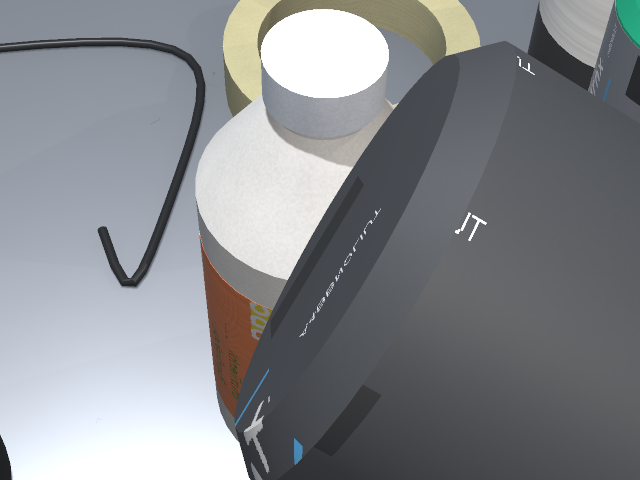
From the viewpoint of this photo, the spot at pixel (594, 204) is 154 millimetres away.
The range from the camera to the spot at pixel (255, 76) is 442 millimetres.
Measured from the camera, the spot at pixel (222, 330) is 325 millimetres away.
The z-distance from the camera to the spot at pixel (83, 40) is 482 millimetres.
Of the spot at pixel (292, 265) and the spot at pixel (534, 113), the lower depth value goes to the spot at pixel (534, 113).
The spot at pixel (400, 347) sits 147 millimetres from the camera.
